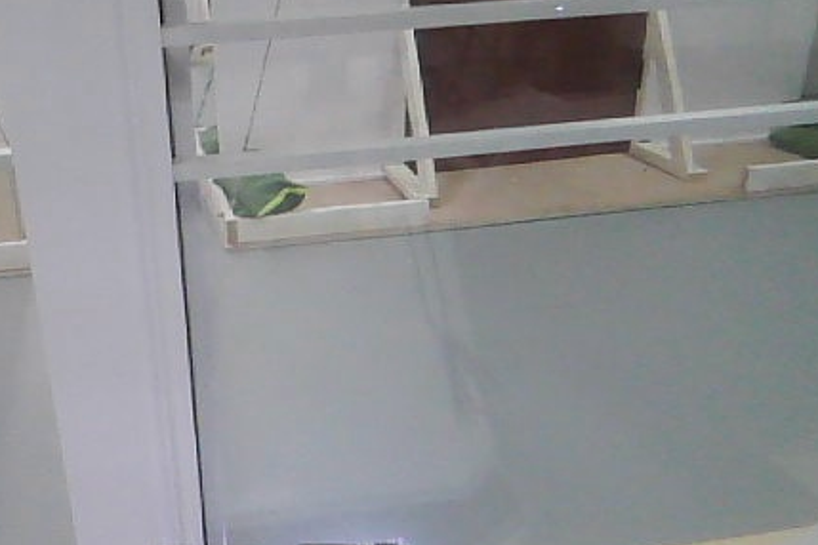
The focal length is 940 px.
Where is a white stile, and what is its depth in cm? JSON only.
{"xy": [96, 302], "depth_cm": 50.2}
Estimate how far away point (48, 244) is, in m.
0.484
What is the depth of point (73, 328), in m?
0.509
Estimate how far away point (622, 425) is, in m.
0.645
